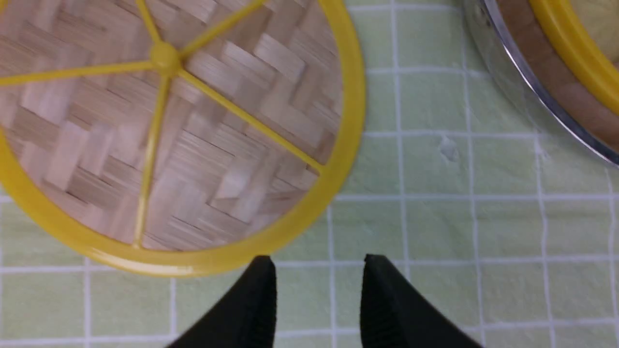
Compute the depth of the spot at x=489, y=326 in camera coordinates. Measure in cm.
27.4cm.
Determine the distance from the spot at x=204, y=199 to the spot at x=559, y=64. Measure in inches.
8.0in.
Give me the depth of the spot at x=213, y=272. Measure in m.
0.251m.
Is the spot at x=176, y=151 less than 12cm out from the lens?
Nope.
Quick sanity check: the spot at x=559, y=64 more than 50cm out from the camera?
Nope.
